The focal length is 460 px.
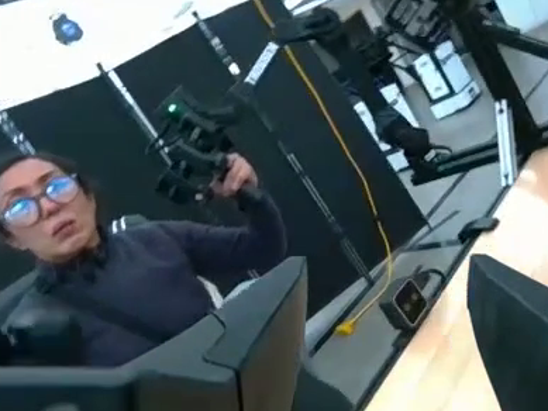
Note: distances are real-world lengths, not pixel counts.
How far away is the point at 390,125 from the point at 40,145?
63.99 inches

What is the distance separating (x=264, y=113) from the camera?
2.455 metres

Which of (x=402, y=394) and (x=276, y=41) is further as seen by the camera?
(x=276, y=41)

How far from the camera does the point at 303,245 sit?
8.281ft

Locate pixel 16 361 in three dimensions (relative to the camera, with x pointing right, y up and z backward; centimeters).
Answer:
(-36.5, -22.3, -71.7)

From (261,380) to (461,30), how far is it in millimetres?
773

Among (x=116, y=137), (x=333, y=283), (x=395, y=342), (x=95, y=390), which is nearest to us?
(x=95, y=390)

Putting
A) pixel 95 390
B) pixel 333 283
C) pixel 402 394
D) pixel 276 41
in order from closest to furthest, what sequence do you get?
pixel 95 390
pixel 402 394
pixel 276 41
pixel 333 283

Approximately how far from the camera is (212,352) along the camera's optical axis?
0.207 ft

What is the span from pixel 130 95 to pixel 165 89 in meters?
0.160

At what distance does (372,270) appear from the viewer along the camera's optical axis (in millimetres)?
2615

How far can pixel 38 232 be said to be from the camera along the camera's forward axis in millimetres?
771

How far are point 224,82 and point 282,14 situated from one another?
514 millimetres

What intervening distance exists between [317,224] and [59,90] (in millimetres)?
1381

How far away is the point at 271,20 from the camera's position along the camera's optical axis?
8.039ft

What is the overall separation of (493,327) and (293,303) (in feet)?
0.130

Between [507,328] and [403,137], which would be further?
[403,137]

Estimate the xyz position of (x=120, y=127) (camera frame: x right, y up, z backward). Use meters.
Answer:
(-0.688, 0.357, -2.193)

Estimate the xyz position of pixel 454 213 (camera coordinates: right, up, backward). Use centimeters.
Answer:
(109.8, -4.9, -266.1)

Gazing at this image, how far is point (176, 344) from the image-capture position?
0.216 ft

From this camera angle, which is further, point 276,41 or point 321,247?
point 321,247

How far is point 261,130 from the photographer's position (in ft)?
8.033

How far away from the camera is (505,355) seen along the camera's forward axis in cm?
8.1
